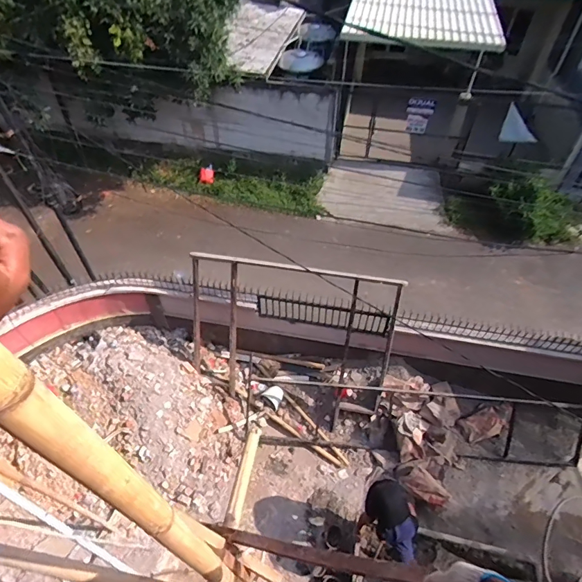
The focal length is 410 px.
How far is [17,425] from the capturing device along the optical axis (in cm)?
42.2

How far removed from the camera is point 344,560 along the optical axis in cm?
109.4

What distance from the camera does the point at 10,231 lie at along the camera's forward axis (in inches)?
12.09

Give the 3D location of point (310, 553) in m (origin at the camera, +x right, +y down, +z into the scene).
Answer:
(0.055, 0.760, 1.178)

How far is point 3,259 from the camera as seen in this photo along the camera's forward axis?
30.9 cm

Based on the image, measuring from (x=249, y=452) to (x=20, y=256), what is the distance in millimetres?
1570

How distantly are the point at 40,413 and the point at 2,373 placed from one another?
0.07m

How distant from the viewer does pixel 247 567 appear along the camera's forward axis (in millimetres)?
1414

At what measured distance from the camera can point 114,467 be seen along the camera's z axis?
572mm

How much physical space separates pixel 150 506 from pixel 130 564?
2.15m

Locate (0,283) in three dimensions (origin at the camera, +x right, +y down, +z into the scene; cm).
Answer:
(-20.8, -0.6, 29.1)

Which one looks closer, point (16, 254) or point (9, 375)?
point (16, 254)

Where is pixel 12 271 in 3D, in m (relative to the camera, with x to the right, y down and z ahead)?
(-0.211, -0.014, 0.308)

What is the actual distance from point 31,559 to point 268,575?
0.79m

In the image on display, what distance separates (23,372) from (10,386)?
2.0 centimetres

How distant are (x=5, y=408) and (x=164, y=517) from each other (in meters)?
0.44

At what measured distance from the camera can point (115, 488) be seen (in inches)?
22.89

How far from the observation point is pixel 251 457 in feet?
5.55

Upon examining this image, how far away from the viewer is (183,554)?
2.908 ft
